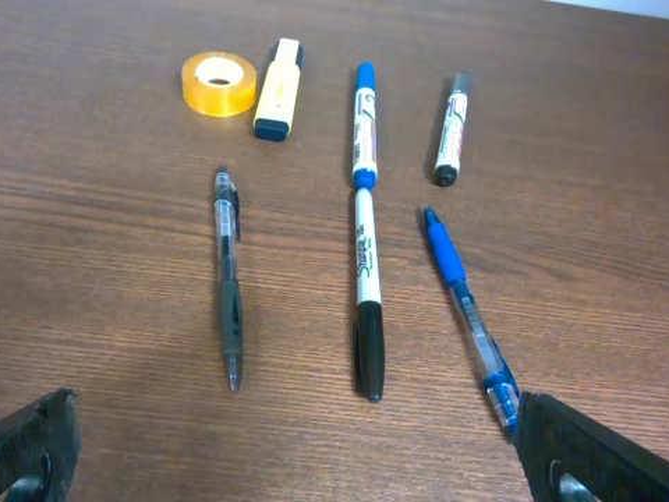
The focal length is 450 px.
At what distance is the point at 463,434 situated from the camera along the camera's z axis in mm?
214

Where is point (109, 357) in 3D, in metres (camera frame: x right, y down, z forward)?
(-0.105, 0.050, 0.203)

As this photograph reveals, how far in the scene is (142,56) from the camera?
35.1 cm

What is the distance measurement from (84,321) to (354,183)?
177 millimetres

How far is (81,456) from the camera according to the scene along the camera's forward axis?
177 millimetres

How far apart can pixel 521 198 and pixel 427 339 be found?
0.144 metres

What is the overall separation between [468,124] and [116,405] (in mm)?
319

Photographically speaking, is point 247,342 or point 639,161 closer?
point 247,342

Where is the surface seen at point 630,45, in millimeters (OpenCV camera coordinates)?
(325, -227, 519)

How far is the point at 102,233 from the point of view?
0.797 ft

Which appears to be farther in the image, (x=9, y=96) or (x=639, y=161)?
(x=639, y=161)

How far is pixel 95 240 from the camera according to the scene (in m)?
0.240

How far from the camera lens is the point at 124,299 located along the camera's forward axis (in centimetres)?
22.2

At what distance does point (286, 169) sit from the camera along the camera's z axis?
301 mm

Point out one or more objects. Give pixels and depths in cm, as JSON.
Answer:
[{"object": "tape roll", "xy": [219, 84], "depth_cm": 32.2}, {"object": "blue pen", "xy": [470, 314], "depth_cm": 25.0}, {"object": "dark marker", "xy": [452, 128], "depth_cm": 33.6}, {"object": "yellow highlighter", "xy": [276, 91], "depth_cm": 32.8}, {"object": "black cap", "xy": [367, 308], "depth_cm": 23.2}, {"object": "blue marker", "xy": [364, 119], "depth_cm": 32.5}]

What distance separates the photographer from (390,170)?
1.046 feet

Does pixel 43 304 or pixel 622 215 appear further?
pixel 622 215

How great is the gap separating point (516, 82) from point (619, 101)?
9.9 centimetres
